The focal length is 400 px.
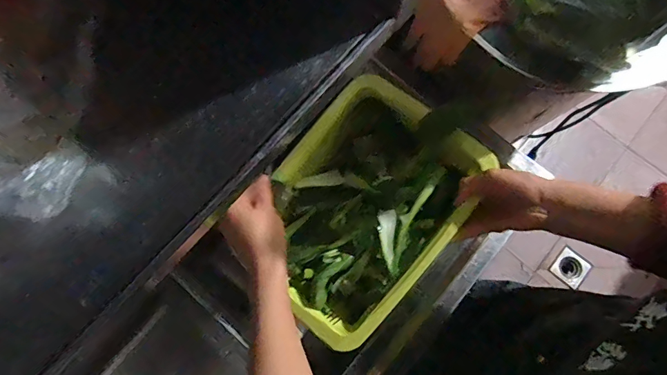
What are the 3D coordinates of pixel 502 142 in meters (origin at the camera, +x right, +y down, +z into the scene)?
(0.267, -0.072, 0.637)

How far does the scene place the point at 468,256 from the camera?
59.8 centimetres

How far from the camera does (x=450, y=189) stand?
1.715 ft

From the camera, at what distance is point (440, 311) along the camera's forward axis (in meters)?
0.592

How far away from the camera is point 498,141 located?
638 millimetres

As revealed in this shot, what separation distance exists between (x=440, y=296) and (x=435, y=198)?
0.166 m

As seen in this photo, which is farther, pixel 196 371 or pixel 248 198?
pixel 196 371

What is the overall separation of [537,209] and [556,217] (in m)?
0.020

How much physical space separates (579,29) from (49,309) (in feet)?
3.414

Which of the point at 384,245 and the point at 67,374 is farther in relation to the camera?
the point at 67,374

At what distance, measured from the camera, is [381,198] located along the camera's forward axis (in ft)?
1.768

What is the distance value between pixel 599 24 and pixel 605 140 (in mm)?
1419

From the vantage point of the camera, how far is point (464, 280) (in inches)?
23.48

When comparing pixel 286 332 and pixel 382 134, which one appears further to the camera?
pixel 382 134

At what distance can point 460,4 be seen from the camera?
1.587 ft

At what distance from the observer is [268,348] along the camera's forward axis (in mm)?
398

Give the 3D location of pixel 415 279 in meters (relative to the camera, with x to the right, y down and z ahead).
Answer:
(0.103, 0.116, 0.504)

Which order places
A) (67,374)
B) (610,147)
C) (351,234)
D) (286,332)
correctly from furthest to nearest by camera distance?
(610,147) → (67,374) → (351,234) → (286,332)

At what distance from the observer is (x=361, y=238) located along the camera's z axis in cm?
53.1

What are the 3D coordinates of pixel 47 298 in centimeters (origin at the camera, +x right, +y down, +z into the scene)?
(-60.0, 23.5, 84.6)

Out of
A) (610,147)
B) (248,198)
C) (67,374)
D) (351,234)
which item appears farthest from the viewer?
(610,147)

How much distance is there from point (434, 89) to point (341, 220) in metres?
0.276

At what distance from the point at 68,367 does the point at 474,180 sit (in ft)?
2.851
